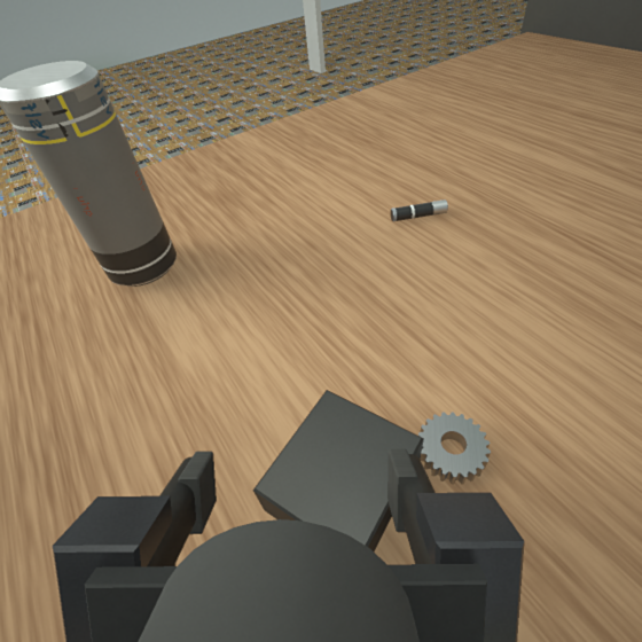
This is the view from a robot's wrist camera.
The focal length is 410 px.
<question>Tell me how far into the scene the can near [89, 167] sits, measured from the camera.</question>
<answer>23.5 cm</answer>
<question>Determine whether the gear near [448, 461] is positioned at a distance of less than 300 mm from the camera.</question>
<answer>yes</answer>
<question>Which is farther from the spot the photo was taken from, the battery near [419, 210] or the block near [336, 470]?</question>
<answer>the battery</answer>
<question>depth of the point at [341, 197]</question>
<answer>36.0 cm</answer>
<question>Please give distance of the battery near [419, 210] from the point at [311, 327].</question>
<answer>13.7 cm</answer>
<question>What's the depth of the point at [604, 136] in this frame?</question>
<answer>39.0 cm</answer>
